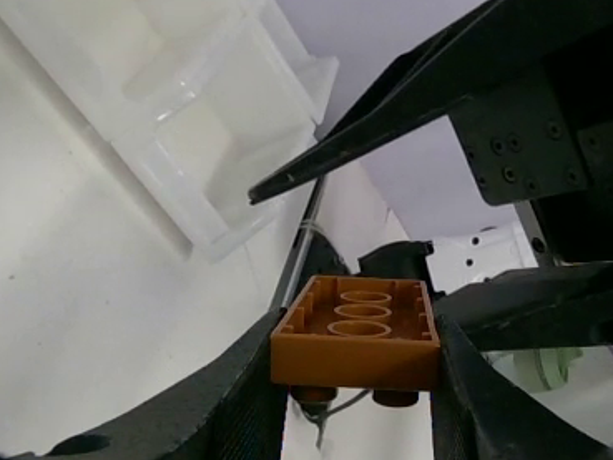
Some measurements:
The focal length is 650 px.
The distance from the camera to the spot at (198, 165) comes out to 585 mm.
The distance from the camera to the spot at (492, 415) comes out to 84 mm.
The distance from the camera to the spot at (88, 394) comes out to 415 mm.
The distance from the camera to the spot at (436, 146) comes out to 840 mm.
